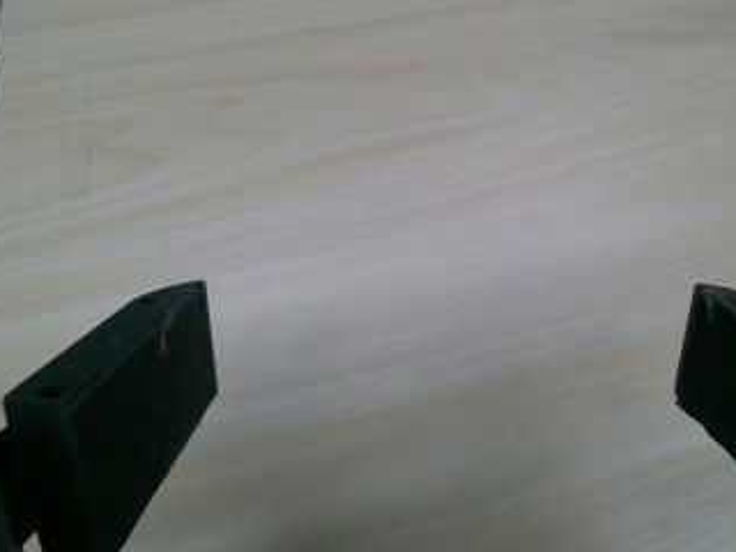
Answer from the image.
<question>How far does the camera sit from pixel (594,226) (inches)?</question>
<answer>6 in</answer>
<question>I need to know: is pixel (725,504) nearer the camera than pixel (70,106) is?</question>
<answer>yes</answer>
<question>Measure the straight-line distance from pixel (385,396) to pixel (70,106). In inches, please.</question>
<answer>6 in</answer>
<question>farther from camera: pixel (516,419) or pixel (79,54)?</question>
<answer>pixel (79,54)</answer>
<question>distance from camera to pixel (385,396) (inches)?</question>
<answer>5 in</answer>
<question>Based on this photo, what's the distance between pixel (594,226) and pixel (320,136) (inches)?</question>
<answer>4 in</answer>
<question>How far does the camera sit from pixel (320,136) (inches)?</question>
<answer>7 in</answer>
<question>distance from pixel (516,419) to pixel (79,54) (inches)?</question>
<answer>8 in</answer>
